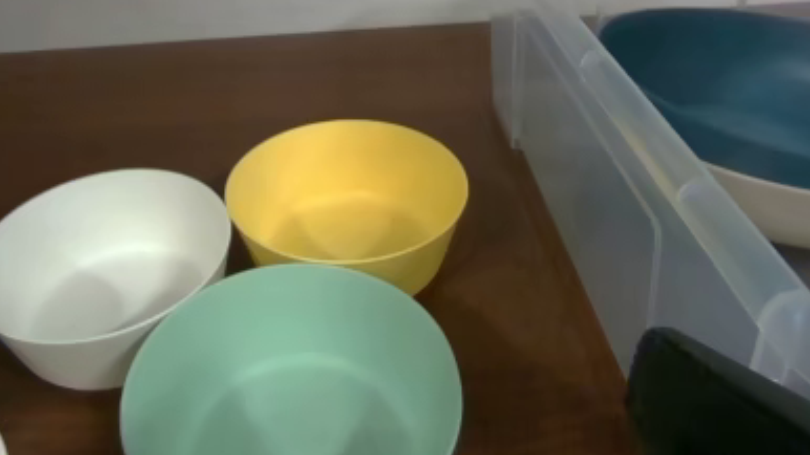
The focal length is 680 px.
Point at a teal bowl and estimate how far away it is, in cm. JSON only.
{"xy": [290, 407], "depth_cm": 27.9}
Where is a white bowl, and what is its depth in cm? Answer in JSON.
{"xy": [108, 250], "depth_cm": 36.5}
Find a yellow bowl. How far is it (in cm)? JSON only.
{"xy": [349, 189], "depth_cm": 39.8}
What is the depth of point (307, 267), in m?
0.284
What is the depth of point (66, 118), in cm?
51.5
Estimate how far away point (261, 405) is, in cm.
28.1
